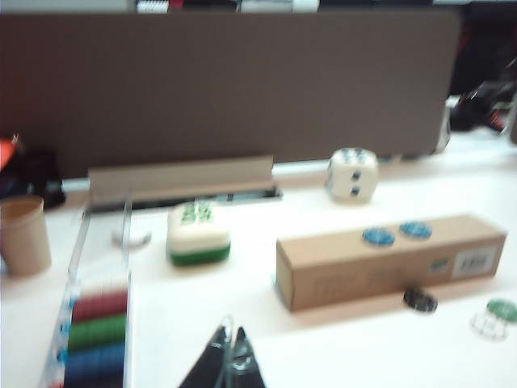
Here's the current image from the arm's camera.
To center the gripper on the box @ (336,267), go left or right? Answer: right
Estimate the distance between the camera and the box @ (336,267). Report lengths in cm. Answer: 42.3
